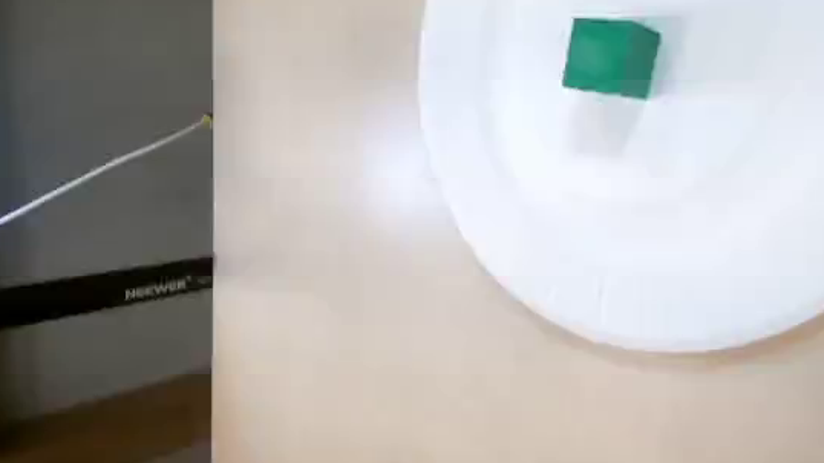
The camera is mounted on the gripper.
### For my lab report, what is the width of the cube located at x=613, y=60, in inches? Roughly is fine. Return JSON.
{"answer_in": 1}

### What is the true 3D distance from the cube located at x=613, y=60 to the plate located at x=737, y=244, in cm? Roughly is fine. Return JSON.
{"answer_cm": 7}

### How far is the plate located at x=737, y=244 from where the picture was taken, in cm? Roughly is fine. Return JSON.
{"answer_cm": 16}

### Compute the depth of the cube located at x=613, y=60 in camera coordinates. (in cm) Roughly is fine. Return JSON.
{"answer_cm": 17}

